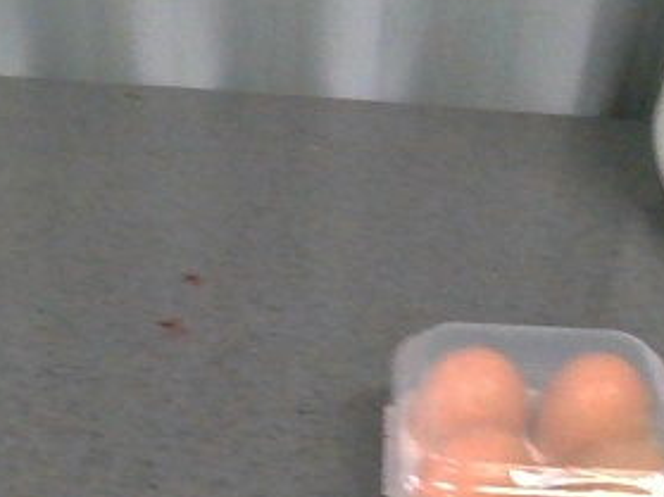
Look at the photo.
(1) From the camera's point of view, which is nearer: the point at (481, 51) or the box at (546, 460)? Use a full sentence.
Solution: Depth-wise, of the point at (481, 51) and the box at (546, 460), the nearer is the box at (546, 460).
(2) Compute the depth of the point at (596, 191) in camera coordinates. Use a full sentence.
Solution: The distance from the camera to the point at (596, 191) is 63.4 cm.
(3) please estimate depth for the point at (303, 479)
Use a full sentence.
Solution: The distance from the camera to the point at (303, 479) is 36.9 cm.
(4) Which is farther out, the point at (82, 410) or the point at (405, 481)? Use a full sentence.
Solution: In this photo, of the point at (82, 410) and the point at (405, 481), the more distant one is the point at (82, 410).
(5) Is the point at (572, 424) nearer the camera than the point at (389, 212) is? Write 1 for yes and 0 for no.
Solution: 1
